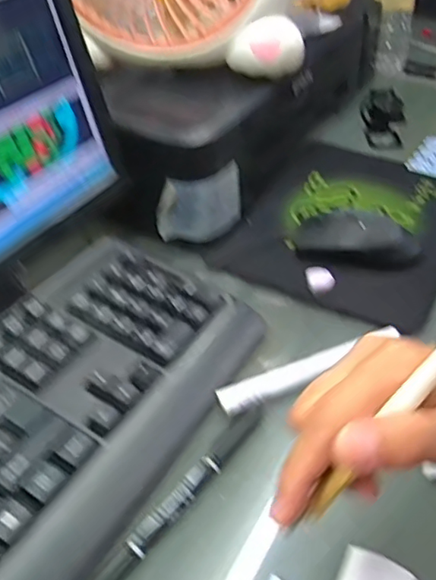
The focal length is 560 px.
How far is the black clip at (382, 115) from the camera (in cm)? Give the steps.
Edge pixels: (382, 87), (382, 149)
Physical size ≈ 7.7 cm
Size in the image = 149 - 87 = 62 px
Depth = focal length × physical size / size in the image = 560 × 7.7 / 62 = 69.5 cm
